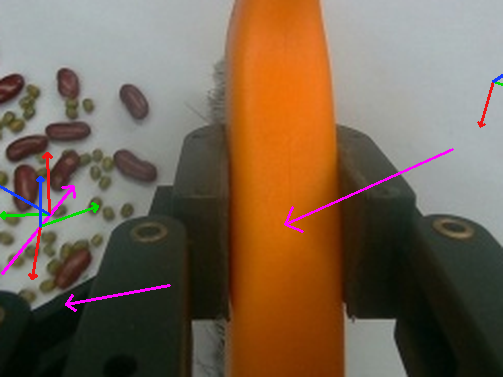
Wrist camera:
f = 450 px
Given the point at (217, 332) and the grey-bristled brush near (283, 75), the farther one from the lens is the point at (217, 332).
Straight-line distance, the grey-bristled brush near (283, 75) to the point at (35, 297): 4.7 inches.
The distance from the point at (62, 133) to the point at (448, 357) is 5.8 inches.
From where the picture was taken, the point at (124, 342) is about 2.0 inches away.
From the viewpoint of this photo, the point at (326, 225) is 3.2 inches away.
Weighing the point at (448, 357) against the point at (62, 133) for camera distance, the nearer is the point at (448, 357).
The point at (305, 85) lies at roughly 3.0 inches from the camera.
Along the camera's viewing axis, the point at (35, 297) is 5.8 inches out.
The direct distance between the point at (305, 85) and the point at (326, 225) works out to 1.0 inches.
